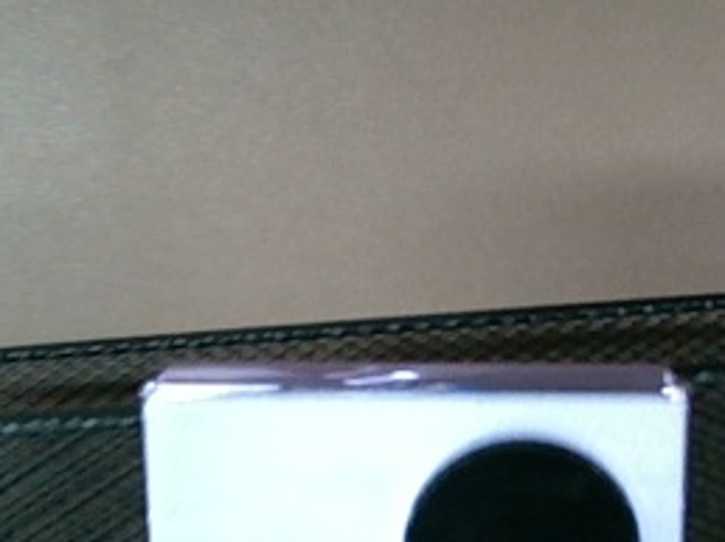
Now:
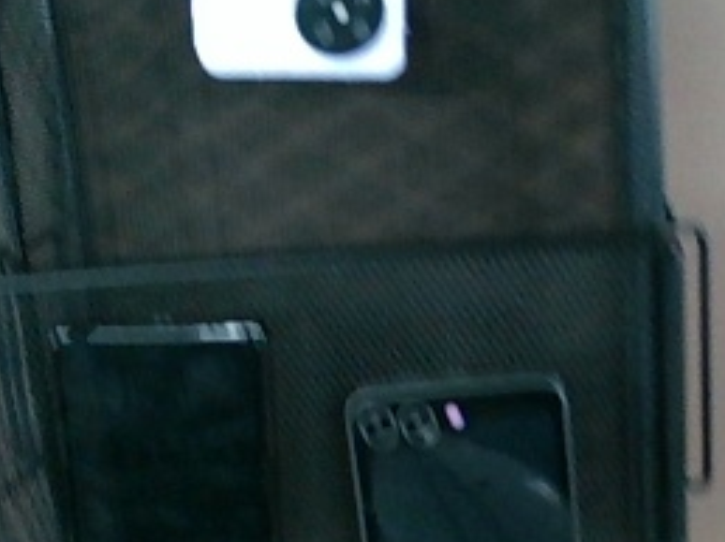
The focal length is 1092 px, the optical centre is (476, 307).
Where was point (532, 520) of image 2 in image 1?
out of view
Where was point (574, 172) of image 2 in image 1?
out of view
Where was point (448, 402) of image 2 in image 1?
out of view
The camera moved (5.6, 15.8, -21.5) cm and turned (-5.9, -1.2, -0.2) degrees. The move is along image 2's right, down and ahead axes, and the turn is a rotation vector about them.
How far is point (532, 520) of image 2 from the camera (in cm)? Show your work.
Same point in image 1: out of view, so can't triangulate
Estimated depth ≈ 49.8 cm
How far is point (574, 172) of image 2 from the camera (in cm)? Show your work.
Same point in image 1: out of view, so can't triangulate
Estimated depth ≈ 47.2 cm
